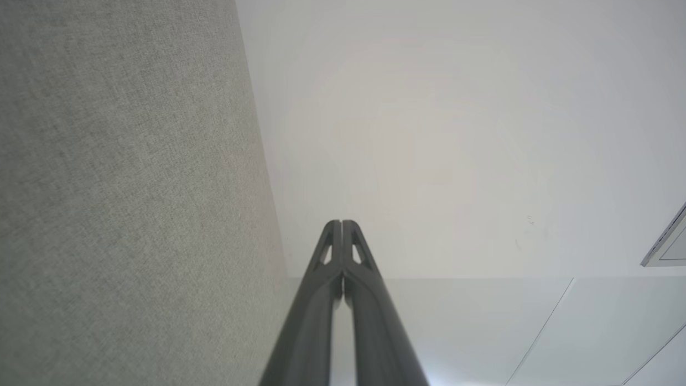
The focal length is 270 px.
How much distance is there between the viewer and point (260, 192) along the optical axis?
0.408 metres

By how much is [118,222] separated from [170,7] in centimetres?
16.9

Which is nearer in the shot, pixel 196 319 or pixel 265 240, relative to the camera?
pixel 196 319

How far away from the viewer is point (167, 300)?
0.191m

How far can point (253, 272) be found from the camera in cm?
35.1

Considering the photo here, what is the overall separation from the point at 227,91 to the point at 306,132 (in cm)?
30.8

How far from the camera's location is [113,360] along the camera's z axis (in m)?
0.149

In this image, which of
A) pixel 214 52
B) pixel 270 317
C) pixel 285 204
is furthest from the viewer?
pixel 285 204

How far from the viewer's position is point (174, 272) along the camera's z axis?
0.199m

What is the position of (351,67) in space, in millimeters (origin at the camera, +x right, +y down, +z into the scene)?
(18, -250, 544)

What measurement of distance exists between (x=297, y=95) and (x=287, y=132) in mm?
83

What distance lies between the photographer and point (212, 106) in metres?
0.268

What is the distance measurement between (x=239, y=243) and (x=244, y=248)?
15 mm

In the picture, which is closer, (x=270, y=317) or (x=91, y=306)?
(x=91, y=306)

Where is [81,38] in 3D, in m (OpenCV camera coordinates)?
(-0.136, -0.080, 0.136)

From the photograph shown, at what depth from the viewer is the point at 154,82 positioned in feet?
0.615

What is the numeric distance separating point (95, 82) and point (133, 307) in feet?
0.435

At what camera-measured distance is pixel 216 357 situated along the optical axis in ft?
0.820

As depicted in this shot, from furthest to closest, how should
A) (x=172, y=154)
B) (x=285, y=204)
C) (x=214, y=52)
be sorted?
(x=285, y=204), (x=214, y=52), (x=172, y=154)

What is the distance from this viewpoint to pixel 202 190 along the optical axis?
241 millimetres

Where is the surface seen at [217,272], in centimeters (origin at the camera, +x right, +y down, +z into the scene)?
(-12.1, 7.7, 25.9)

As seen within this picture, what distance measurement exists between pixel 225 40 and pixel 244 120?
9.2cm

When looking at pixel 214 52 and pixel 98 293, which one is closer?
pixel 98 293
